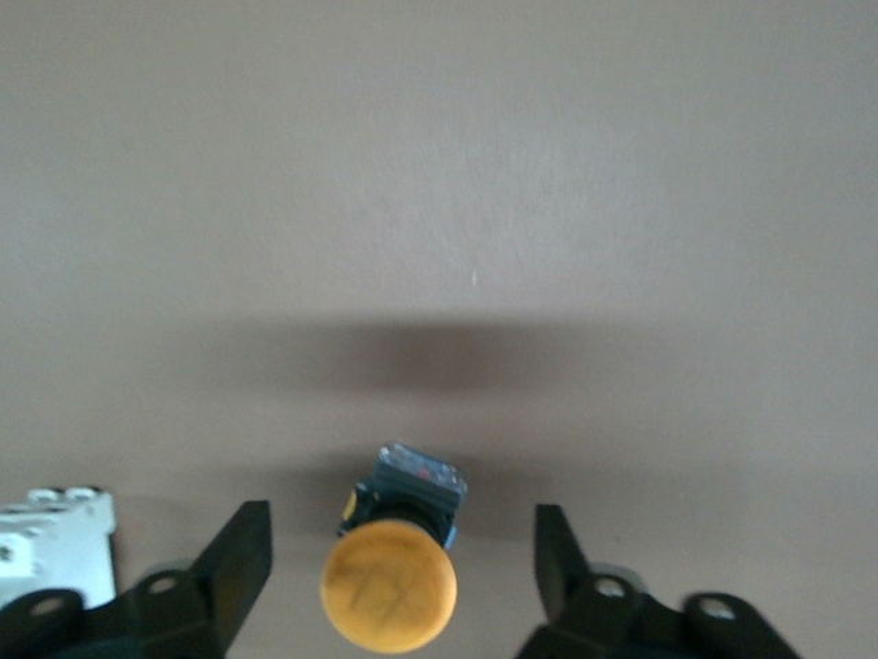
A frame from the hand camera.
Prompt: narrower than 55 millimeters, the yellow button at [388, 589]?
Response: yes

Prompt: Depth reading at the yellow button at [388, 589]? Report lengths in mm. Number only.
Response: 145

